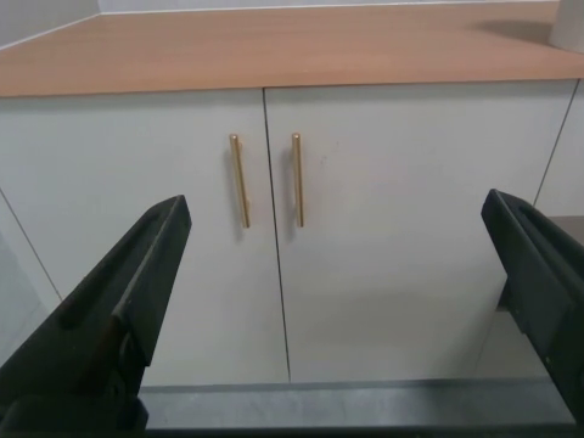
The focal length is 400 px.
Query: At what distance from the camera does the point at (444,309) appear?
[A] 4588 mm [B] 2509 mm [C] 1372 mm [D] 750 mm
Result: [D] 750 mm
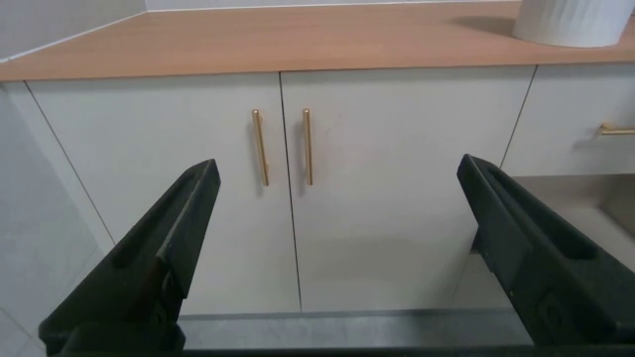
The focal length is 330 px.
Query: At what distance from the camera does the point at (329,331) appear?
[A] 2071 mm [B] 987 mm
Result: [B] 987 mm
